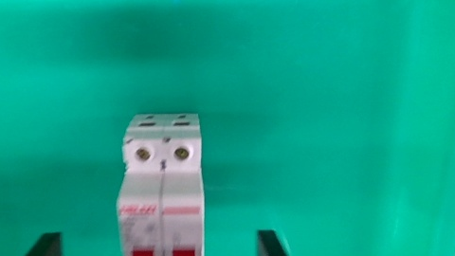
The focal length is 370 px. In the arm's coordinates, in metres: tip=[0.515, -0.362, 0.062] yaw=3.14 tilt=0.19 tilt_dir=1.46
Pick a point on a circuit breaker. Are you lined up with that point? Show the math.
Circuit breaker: at (163, 206)
Where the gripper would land: (159, 241)
Error right in the image ≈ 0.003 m
Error up in the image ≈ 0.020 m
Image right, in the arm's axes = (cos(yaw), sin(yaw)) = (cos(3.14), sin(3.14)) = (-1.000, 0.002)
Image up, in the arm's axes = (-sin(yaw), cos(yaw)) = (-0.002, -1.000)
Move = error right × image right + error up × image up = 0.003 × (-1.000, 0.002) + 0.020 × (-0.002, -1.000) = (-0.003, -0.020) m
New position = tip + move = (0.515, -0.362) + (-0.003, -0.020) = (0.512, -0.382) m
Length of the move = √((-0.003)² + (-0.020)²) = 0.02022 m
Lined up (within 0.02 m)? 0.02022 ≥ 0.02, so no
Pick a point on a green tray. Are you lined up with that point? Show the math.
Green tray: at (352, 68)
Where the gripper would land: (159, 241)
Error right in the image ≈ 0.105 m
Error up in the image ≈ 0.065 m
Image right, in the arm's axes = (cos(yaw), sin(yaw)) = (cos(3.14), sin(3.14)) = (-1.000, 0.002)
Image up, in the arm's axes = (-sin(yaw), cos(yaw)) = (-0.002, -1.000)
Move = error right × image right + error up × image up = 0.105 × (-1.000, 0.002) + 0.065 × (-0.002, -1.000) = (-0.105, -0.065) m
New position = tip + move = (0.515, -0.362) + (-0.105, -0.065) = (0.410, -0.427) m
Length of the move = √((-0.105)² + (-0.065)²) = 0.123 m
Lined up (within 0.02 m)? 0.123 ≥ 0.02, so no
